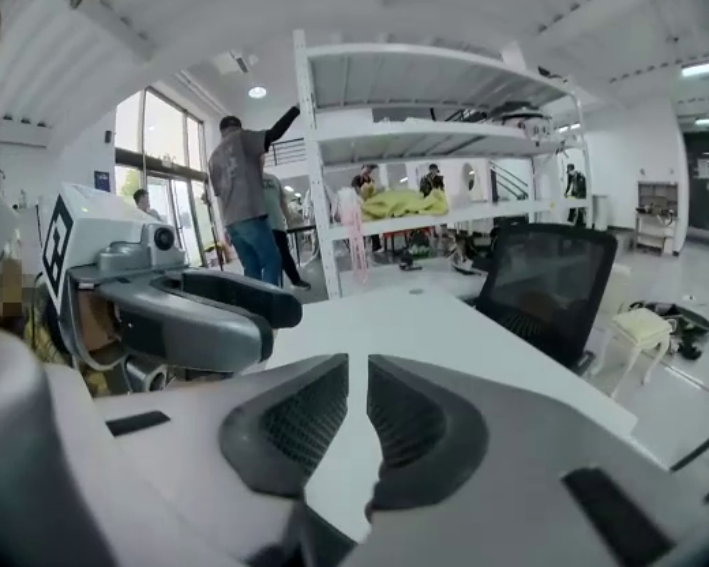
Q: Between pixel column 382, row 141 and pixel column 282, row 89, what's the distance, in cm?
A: Around 628.4 cm
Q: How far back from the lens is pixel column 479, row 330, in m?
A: Around 0.490 m
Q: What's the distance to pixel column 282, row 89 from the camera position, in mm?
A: Around 4177 mm
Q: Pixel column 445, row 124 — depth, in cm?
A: Around 71.7 cm
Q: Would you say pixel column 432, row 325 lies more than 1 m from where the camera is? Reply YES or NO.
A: NO
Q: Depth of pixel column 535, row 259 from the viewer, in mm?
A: Around 611 mm
